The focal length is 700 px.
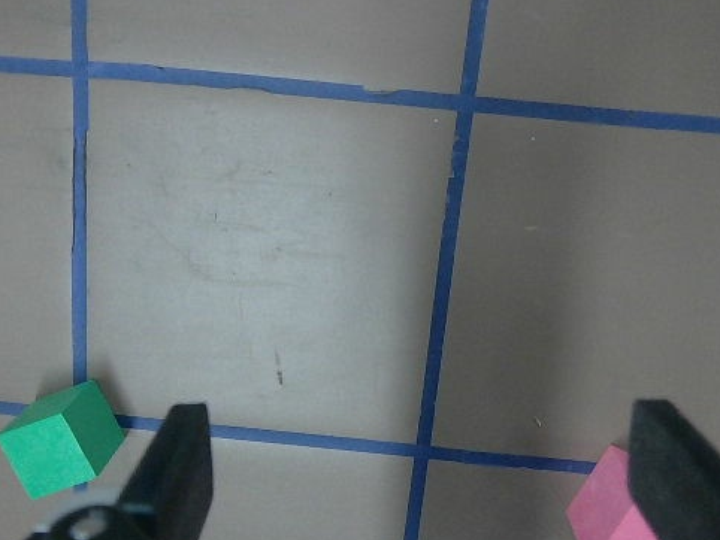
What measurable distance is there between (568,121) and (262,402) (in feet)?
0.890

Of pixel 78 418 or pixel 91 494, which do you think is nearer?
pixel 78 418

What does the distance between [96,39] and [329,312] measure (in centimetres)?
22.2

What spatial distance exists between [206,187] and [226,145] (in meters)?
0.030

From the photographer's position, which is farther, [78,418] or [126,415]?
[126,415]

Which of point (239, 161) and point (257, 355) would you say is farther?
point (257, 355)

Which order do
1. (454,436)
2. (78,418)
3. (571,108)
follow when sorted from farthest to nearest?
(454,436) > (78,418) > (571,108)

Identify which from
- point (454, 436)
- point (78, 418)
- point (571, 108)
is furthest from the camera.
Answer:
point (454, 436)

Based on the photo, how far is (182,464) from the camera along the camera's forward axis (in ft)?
0.410

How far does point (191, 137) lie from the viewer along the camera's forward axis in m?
0.434

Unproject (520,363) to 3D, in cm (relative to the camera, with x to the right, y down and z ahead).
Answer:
(10.6, 6.2, 46.4)

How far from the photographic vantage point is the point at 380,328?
18.20 inches

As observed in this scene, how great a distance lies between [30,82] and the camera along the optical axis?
430mm

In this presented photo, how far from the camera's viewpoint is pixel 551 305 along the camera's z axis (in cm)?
45.2

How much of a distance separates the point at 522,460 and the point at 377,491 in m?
0.103

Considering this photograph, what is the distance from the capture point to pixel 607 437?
18.73 inches

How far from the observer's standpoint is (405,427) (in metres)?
0.481

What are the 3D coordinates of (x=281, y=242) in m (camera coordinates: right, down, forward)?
(-0.050, -0.018, 0.450)

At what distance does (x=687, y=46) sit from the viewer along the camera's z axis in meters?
0.405

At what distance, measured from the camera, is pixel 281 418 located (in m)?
0.484

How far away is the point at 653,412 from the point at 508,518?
393 millimetres

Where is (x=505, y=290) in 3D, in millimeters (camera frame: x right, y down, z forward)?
(94, 13, 451)

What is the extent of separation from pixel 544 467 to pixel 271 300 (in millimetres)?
220
